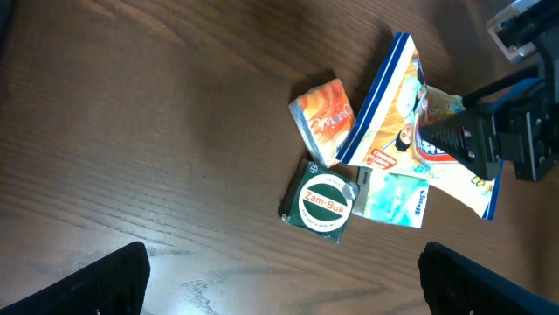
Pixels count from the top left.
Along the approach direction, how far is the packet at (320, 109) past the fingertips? 7 in or so.
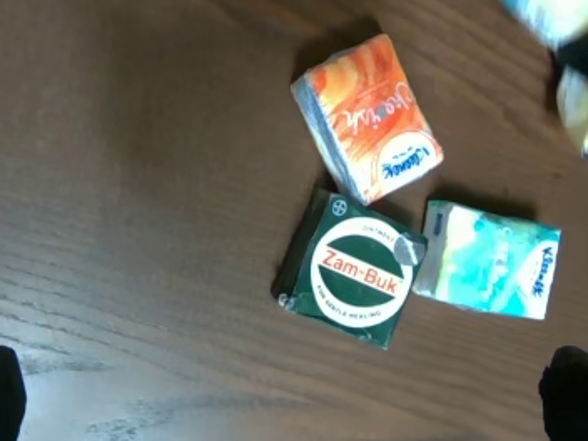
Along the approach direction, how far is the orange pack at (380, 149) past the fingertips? 7 in or so.
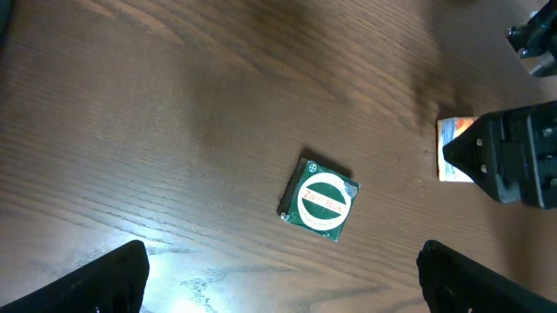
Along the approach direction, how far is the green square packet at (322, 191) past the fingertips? 6 in or so.
